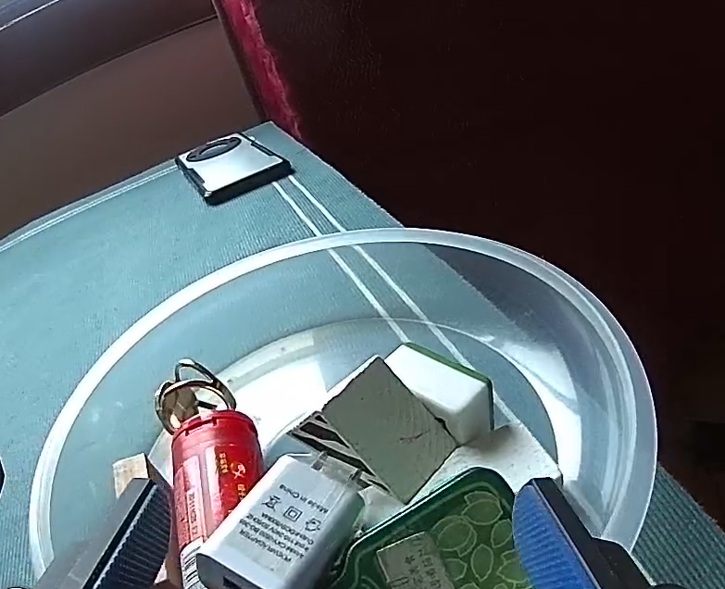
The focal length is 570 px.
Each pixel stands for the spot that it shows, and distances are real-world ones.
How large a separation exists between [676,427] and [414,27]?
81.2 centimetres

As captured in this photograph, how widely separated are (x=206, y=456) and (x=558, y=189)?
0.592 metres

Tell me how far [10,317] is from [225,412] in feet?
0.939

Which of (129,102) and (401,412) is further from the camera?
(129,102)

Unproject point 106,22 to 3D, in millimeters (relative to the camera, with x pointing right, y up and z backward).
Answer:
(-331, 363, -636)

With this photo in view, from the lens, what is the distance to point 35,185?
26.84 inches

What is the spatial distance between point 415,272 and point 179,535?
0.185 meters

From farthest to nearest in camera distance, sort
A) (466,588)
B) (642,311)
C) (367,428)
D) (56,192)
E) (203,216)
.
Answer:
(642,311), (56,192), (203,216), (367,428), (466,588)

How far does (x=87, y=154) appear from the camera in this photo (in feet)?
2.274

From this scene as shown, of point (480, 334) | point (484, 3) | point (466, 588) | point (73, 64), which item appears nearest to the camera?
point (466, 588)

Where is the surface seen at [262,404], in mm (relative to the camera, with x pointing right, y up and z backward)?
(-44, -48, -247)

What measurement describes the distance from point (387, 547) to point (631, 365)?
10.0cm

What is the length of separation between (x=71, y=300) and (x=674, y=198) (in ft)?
2.582

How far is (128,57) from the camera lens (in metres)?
0.664

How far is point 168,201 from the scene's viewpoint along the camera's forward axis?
19.14 inches

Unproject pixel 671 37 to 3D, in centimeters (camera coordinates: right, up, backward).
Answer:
(42.4, 35.9, -64.5)

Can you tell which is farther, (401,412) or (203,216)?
(203,216)

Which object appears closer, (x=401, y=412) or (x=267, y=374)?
(x=401, y=412)

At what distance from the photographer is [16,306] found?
39.5 cm

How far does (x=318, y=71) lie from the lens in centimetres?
51.6

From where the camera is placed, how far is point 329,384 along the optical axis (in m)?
0.249

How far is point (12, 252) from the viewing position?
1.644ft

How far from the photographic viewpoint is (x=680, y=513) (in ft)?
0.522
